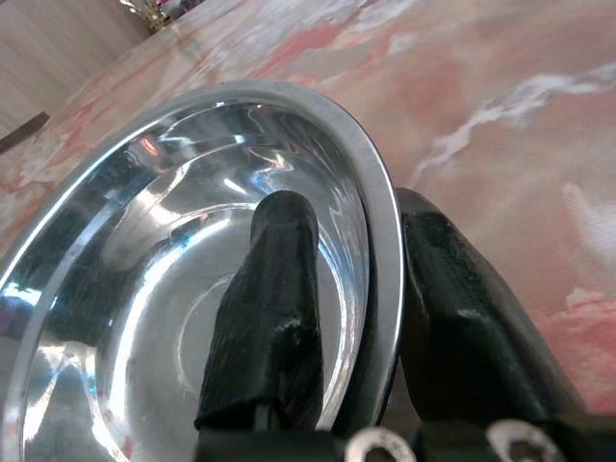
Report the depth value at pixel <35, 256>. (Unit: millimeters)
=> 149
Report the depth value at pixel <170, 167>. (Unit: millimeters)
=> 161
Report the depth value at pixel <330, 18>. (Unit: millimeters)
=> 317
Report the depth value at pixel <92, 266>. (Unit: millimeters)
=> 159
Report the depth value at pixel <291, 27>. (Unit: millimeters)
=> 351
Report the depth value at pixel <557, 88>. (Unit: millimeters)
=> 151
